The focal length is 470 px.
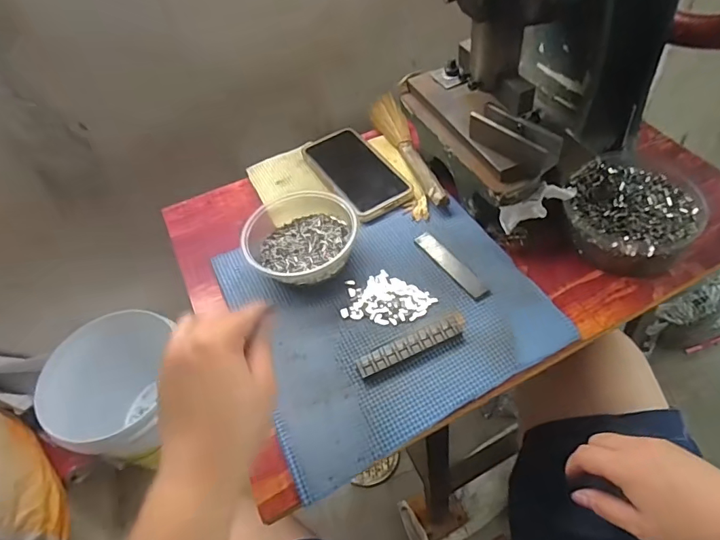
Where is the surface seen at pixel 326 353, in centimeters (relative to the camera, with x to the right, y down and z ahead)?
(-3.0, 7.8, 43.4)

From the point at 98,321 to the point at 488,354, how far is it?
0.864 metres

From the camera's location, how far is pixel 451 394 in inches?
15.65

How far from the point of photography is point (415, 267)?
0.480m

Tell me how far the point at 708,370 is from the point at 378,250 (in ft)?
3.317

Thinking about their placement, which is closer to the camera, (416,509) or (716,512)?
(716,512)

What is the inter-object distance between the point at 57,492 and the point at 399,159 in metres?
0.828

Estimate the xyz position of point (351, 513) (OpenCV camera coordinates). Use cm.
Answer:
(-1.7, 56.4, 107.1)

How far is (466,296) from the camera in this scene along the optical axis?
0.449 metres

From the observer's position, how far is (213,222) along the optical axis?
0.590m

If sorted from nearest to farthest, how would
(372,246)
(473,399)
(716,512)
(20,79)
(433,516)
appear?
(716,512), (473,399), (372,246), (20,79), (433,516)

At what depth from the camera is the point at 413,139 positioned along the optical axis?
596mm

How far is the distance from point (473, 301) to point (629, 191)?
204 mm

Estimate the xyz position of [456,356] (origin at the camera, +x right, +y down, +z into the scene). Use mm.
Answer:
(88, 79, 415)

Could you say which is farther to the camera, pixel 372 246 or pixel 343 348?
pixel 372 246

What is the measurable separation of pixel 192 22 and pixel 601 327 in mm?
624

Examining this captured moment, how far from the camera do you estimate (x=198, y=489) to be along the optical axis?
26.2 cm

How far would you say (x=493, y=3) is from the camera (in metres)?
0.381

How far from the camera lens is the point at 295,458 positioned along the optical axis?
38.1 centimetres

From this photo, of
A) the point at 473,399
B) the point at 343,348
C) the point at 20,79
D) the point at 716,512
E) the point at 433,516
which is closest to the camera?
the point at 716,512

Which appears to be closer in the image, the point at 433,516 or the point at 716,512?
the point at 716,512

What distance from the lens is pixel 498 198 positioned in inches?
17.68

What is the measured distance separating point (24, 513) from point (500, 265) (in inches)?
34.05
